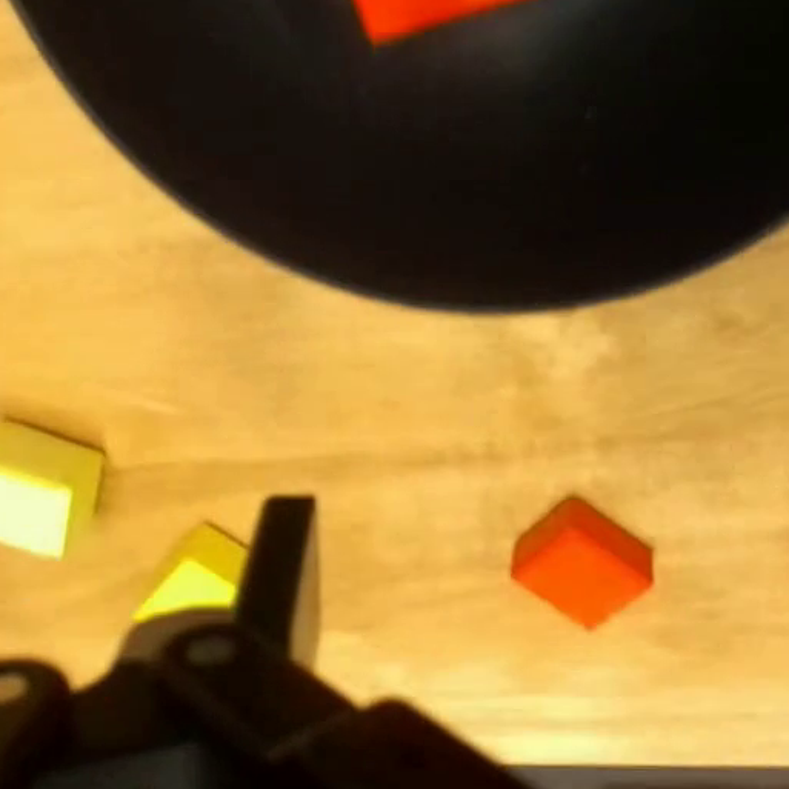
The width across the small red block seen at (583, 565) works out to 3.8 centimeters.
